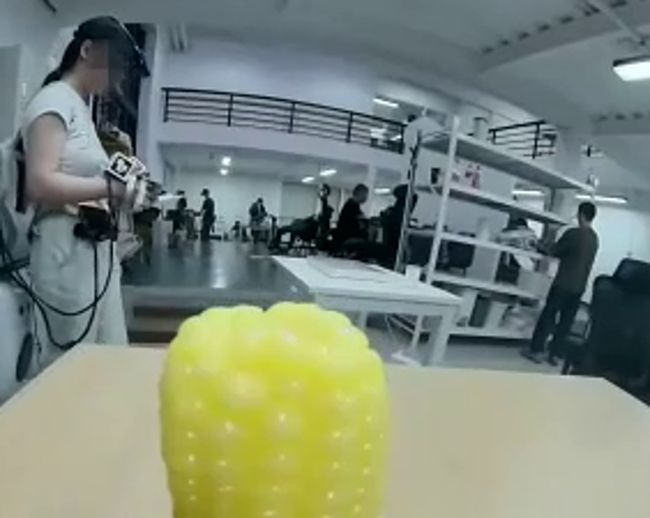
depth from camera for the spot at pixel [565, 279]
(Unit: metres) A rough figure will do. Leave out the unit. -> 3.31
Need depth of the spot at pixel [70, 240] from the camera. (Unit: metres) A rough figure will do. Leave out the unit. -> 0.89
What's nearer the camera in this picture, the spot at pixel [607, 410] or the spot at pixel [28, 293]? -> spot at pixel [607, 410]
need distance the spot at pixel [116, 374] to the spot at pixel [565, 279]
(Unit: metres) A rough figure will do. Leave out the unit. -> 4.00
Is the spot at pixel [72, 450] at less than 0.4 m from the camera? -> Yes
